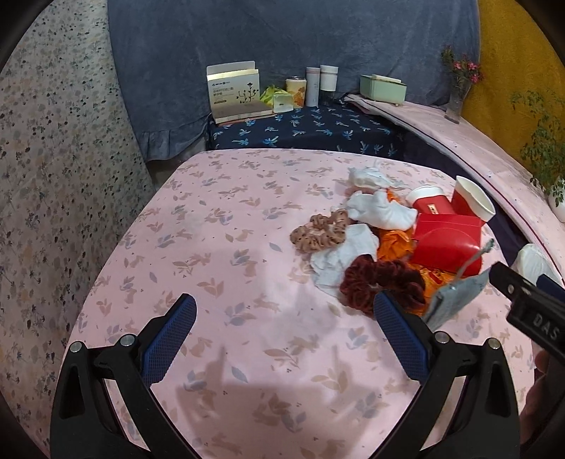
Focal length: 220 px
Operator: Tell me: the spot at pixel (179, 320) or the spot at pixel (239, 213), which is nearer the camera?
Robot: The spot at pixel (179, 320).
Operator: Looking at this photo, is the spot at pixel (244, 55) farther from the camera than the spot at pixel (399, 311)? Write 1 for yes and 0 for no.
Robot: 1
Operator: Can you see whether the spot at pixel (307, 314) or the spot at pixel (254, 167) is farther from the camera?
Robot: The spot at pixel (254, 167).
Operator: How far back from the lens is the spot at pixel (143, 269)? Measure in millimetres.
Robot: 248 mm.
